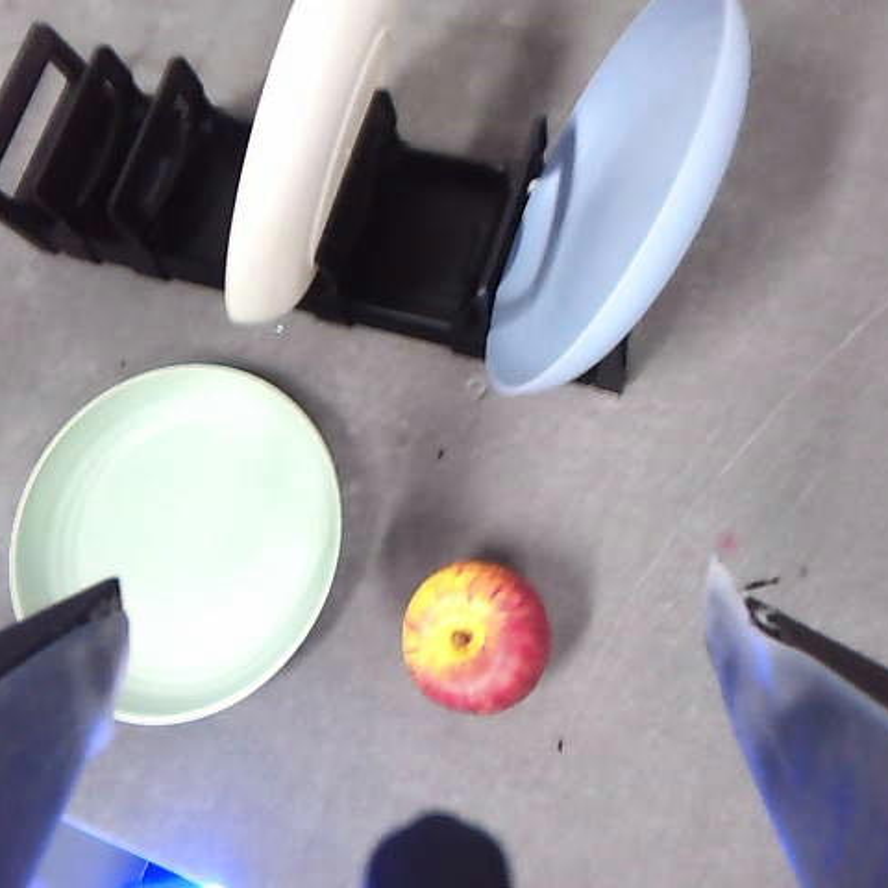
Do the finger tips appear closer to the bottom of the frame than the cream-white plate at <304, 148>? Yes.
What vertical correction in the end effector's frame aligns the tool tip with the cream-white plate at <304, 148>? The gripper's vertical error to the cream-white plate at <304, 148>, expressed in its own frame, is 6.1 cm up.
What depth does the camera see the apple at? The apple is at a depth of 38.0 cm.
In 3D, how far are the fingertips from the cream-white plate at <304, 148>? The separation between the fingertips and the cream-white plate at <304, 148> measures 25.5 cm.
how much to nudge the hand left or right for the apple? Relative to the jaws, the side-to-side position of the apple is 2.3 cm to the right.
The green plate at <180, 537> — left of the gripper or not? yes
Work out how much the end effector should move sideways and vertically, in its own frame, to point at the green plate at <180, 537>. To line the gripper up with the green plate at <180, 537> in its own frame, it should move 14.2 cm to the left and 15.5 cm down.
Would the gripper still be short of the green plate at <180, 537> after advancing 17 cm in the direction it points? yes
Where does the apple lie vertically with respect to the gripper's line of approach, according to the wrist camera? In the gripper frame, the vertical correction needed to align with the apple is 14.8 cm down.
